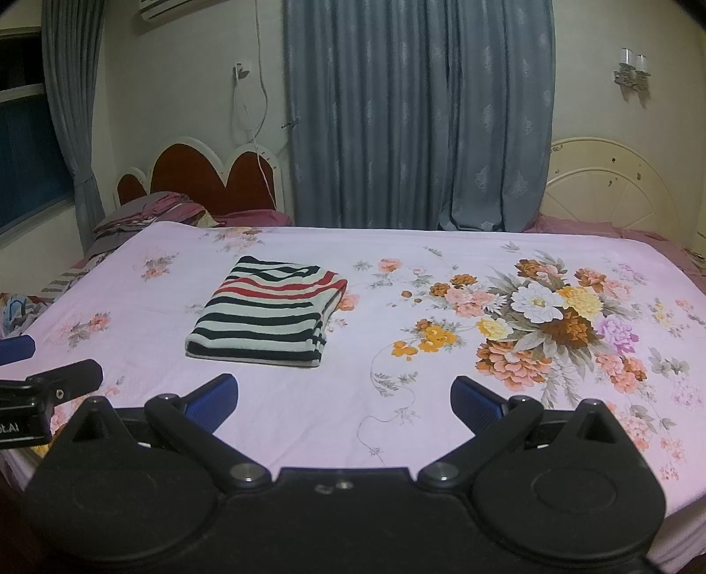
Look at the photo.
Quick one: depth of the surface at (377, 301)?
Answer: Depth: 0.58 m.
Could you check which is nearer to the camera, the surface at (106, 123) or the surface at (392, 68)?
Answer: The surface at (392, 68) is nearer.
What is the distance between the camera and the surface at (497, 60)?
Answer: Approximately 1.29 m.
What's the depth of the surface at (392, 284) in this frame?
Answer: Maybe 0.64 m.
